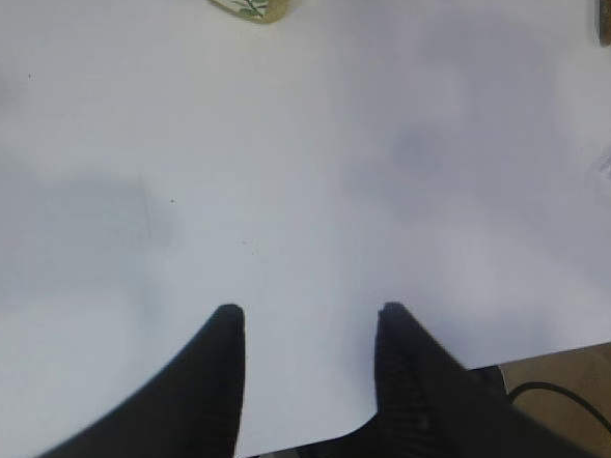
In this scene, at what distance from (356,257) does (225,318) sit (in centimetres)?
23.7

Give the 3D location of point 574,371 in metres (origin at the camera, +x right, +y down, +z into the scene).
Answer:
(0.579, 0.306, 1.130)

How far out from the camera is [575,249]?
1.229 feet

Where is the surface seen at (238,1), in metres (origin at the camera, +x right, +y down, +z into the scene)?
(-0.043, -0.146, 0.321)

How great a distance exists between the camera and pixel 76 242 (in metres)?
0.31

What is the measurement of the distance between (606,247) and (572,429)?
91.5cm

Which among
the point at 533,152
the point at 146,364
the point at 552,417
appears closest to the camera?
the point at 146,364

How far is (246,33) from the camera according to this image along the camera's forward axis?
0.34m

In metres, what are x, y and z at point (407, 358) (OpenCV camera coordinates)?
(0.018, 0.023, 0.093)

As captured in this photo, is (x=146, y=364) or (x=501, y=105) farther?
(x=501, y=105)

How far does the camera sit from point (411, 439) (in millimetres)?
92

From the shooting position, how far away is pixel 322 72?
0.35 metres

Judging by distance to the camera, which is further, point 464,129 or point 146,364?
point 464,129

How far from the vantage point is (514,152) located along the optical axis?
37.2 cm

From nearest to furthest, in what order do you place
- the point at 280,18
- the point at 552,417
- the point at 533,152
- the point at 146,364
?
the point at 146,364 < the point at 280,18 < the point at 533,152 < the point at 552,417

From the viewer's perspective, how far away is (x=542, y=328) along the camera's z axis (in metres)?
0.36

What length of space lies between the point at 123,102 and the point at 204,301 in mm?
136

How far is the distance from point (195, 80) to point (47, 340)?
18.2 cm

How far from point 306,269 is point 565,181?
0.20 metres

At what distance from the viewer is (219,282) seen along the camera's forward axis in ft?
1.06

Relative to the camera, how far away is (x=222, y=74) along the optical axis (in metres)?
0.34

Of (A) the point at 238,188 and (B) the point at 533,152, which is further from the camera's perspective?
(B) the point at 533,152

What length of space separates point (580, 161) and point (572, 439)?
3.143 ft
